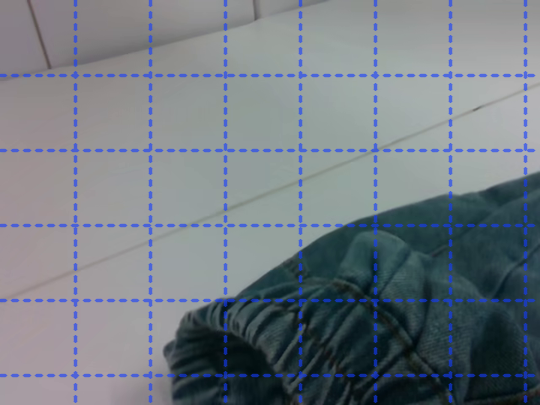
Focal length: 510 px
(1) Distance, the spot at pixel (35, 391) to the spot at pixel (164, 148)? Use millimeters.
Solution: ~324 millimeters
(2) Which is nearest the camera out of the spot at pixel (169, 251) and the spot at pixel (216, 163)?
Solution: the spot at pixel (169, 251)
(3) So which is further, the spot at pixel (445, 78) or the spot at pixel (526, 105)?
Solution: the spot at pixel (445, 78)
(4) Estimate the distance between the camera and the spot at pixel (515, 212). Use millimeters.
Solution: ~362 millimeters
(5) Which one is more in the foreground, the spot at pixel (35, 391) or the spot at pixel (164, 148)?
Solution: the spot at pixel (35, 391)
